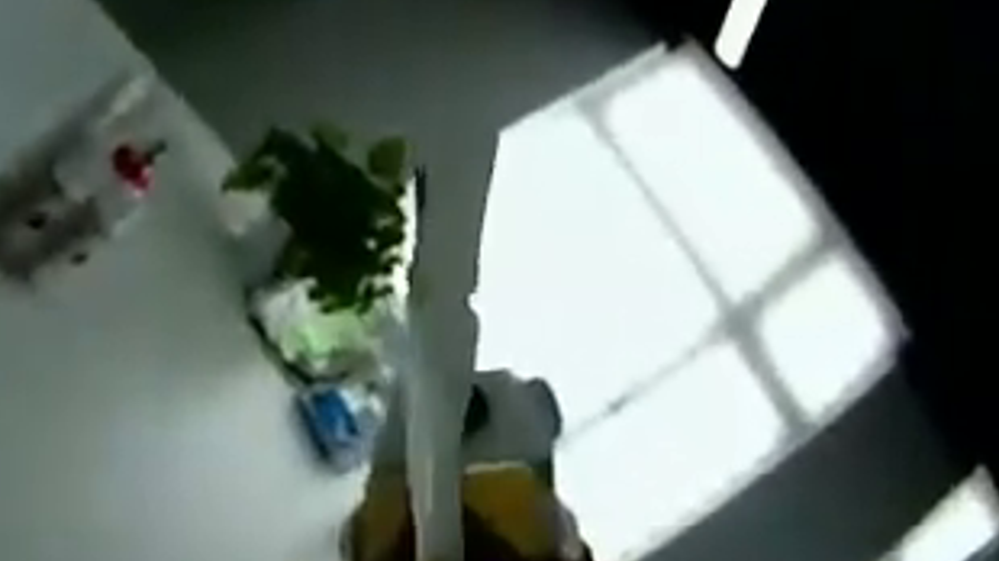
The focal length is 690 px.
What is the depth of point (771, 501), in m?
2.39
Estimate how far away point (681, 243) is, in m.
2.72
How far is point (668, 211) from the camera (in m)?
2.76
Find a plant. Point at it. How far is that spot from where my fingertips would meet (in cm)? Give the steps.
Where the fingertips would meet: pixel (437, 531), depth ≈ 12.4 cm
Plant: pixel (333, 195), depth ≈ 125.1 cm
Ahead = object depth − fingertip depth = 125.1 − 12.4 = 112.7 cm
Right of the fingertips ≈ -21.4 cm
Down from the fingertips ≈ -18.4 cm
Distance = √(ahead² + right² + down²) = √(112.7² + (-21.4)² + (-18.4)²) = 116.2 cm
